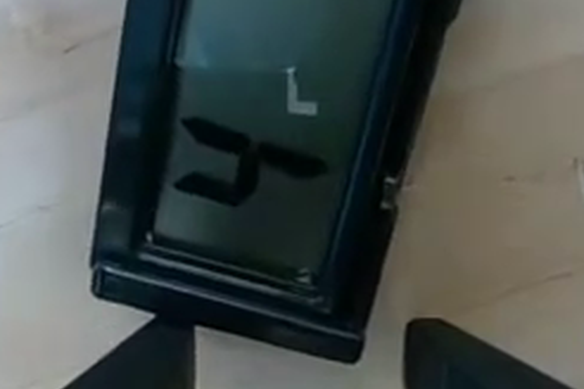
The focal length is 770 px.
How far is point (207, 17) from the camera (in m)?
0.077
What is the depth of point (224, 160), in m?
0.082
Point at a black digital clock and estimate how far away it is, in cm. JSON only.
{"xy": [290, 55], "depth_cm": 7.6}
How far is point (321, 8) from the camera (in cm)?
7.4
